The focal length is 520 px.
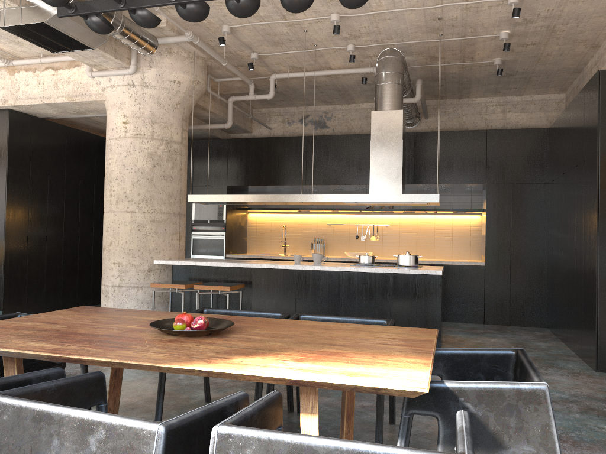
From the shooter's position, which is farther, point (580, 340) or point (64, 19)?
point (580, 340)

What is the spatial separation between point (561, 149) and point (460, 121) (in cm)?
252

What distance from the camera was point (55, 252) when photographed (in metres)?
8.34

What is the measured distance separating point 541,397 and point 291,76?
21.5 feet

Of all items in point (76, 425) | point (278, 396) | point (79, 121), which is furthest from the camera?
point (79, 121)

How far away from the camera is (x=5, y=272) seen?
7415 mm

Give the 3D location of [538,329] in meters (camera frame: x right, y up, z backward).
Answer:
(3.45, -1.51, -7.71)

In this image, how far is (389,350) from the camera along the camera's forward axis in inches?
94.1

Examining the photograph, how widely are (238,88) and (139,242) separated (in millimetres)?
3180

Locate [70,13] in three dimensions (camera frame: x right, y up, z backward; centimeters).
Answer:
(-131, 121, -296)

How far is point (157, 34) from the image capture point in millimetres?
6257

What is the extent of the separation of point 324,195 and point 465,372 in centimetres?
378

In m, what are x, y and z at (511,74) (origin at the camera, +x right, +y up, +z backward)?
(3.13, 2.29, -7.86)

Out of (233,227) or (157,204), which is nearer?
(157,204)

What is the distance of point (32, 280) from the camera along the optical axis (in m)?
7.89

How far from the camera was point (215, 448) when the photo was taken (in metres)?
1.43

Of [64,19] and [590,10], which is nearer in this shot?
[64,19]

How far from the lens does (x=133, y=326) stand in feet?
9.52

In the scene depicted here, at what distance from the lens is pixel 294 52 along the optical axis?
7.03m

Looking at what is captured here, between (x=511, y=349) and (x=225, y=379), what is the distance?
2.75 metres

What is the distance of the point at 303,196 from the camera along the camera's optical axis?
630cm

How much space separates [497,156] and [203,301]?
4934 mm

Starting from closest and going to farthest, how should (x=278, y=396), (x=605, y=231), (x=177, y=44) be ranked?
(x=278, y=396) → (x=605, y=231) → (x=177, y=44)
